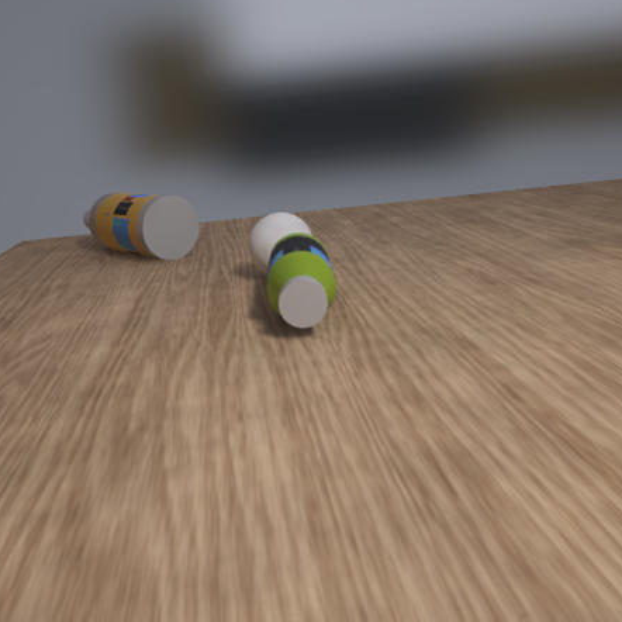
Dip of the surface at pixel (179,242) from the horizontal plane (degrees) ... 90°
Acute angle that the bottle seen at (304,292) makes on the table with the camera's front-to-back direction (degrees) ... 1°
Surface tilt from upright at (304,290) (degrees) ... 0°
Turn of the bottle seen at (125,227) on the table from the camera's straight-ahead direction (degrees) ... 39°
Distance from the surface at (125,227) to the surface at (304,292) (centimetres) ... 38.1cm
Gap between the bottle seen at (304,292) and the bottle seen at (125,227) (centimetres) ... 21.5cm
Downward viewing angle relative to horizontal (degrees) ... 15°
